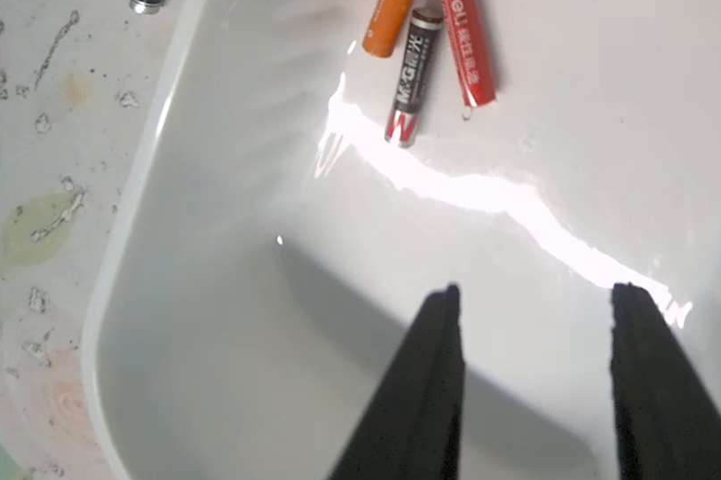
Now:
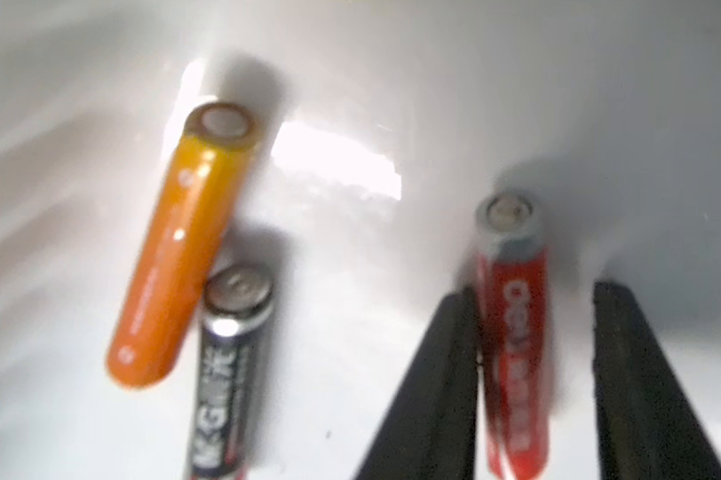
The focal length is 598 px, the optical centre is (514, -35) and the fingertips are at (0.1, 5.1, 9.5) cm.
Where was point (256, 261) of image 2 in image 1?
[431, 8]
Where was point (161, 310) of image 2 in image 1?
[390, 12]
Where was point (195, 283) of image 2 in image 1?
[407, 2]
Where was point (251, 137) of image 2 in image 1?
out of view
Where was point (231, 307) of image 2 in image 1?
[423, 16]
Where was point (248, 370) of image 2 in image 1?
[427, 52]
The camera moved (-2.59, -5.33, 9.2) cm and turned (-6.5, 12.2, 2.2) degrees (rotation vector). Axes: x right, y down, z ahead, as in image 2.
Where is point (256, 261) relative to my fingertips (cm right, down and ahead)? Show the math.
Match in image 1: (431, 8)
Lens distortion: small
With the camera's turn undone = (431, 8) rotated by (6.5, -12.2, -2.2) degrees = (296, -54)
Disparity in y = -54 - 261 = -315 px
Pixels from centre = -54 - (-35) = -19 px
Depth = (focal length · move down - pixels from centre · move ahead) / disparity = (598 · (-5.33) - (-19) · 9.2) / (-315) = (-3187.34 - (-174.8)) / (-315) = -3012.54 / (-315) = 9.6 cm
Right of the camera ≈ -4.2 cm
Down from the camera ≈ 4.4 cm
From the fingertips = (right, down, depth) - fingertips = (-4.2, 4.4, 9.6) - (0.1, 5.1, 9.5) = (-4.3, -0.7, 0.1) cm
Between the fingers? maybe
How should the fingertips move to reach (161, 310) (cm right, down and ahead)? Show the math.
Match in image 1: (390, 12)
Lens distortion: small
With the camera's turn undone = (390, 12) rotated by (6.5, -12.2, -2.2) degrees = (250, -48)
Disparity in y = -48 - 310 = -358 px
Pixels from centre = -48 - (-35) = -13 px
Depth = (focal length · move down - pixels from centre · move ahead) / disparity = (598 · (-5.33) - (-13) · 9.2) / (-358) = (-3187.34 - (-119.6)) / (-358) = -3067.74 / (-358) = 8.6 cm
Right of the camera ≈ -5.1 cm
Down from the camera ≈ 4.6 cm
From the fingertips = (right, down, depth) - fingertips = (-5.1, 4.6, 8.6) - (0.1, 5.1, 9.5) = (-5.2, -0.5, -0.9) cm
Between the fingers? no
